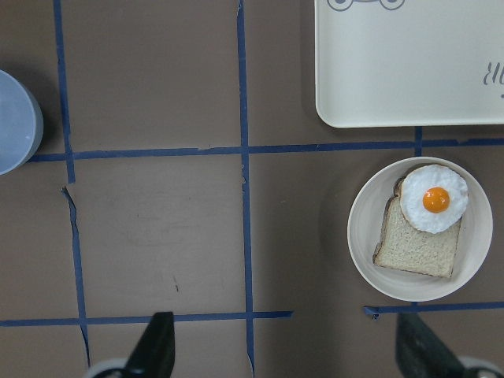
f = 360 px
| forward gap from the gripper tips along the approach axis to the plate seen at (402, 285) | 34.8 centimetres |
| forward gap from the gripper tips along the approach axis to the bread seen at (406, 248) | 34.0 centimetres |
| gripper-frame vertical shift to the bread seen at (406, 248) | down 6.0 centimetres |
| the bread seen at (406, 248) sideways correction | right 19.9 centimetres |
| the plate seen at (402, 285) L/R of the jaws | right |
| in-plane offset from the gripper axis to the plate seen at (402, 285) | right 19.8 centimetres, down 11.6 centimetres |
